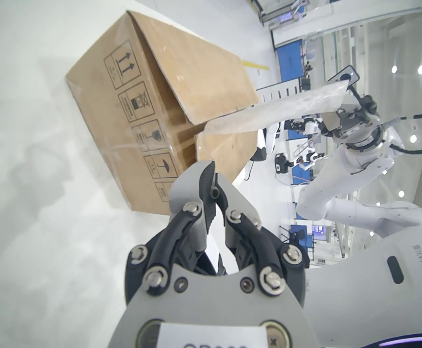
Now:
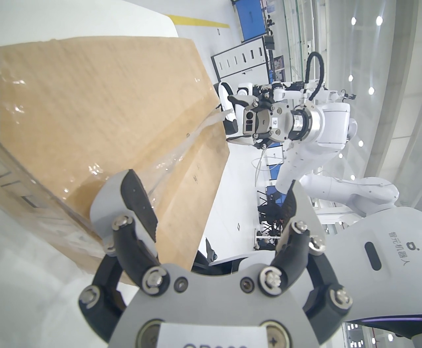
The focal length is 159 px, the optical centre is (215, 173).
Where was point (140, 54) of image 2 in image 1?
[207, 49]
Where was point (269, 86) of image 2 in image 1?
[302, 120]
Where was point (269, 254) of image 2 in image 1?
hidden
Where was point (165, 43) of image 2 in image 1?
[222, 51]
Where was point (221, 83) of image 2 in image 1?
hidden
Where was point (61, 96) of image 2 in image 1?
[172, 48]
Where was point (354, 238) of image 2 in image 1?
[377, 253]
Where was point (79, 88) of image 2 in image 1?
[179, 48]
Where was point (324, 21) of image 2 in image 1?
[363, 68]
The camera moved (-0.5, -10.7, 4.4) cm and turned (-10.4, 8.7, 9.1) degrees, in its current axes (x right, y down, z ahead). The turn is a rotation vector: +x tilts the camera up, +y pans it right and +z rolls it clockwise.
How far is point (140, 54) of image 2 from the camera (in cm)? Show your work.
In image 1: (207, 49)
Lens distortion: too large to triangulate
Depth by eye: about 14.6 cm
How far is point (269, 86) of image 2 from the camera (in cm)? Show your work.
In image 1: (302, 120)
Lens distortion: small
With the camera's turn undone = (302, 120) rotated by (10.4, -8.7, -9.1) degrees = (267, 79)
Disparity in y = 79 - 86 = -7 px, too small to triangulate
Depth by eye: about 200.0 cm
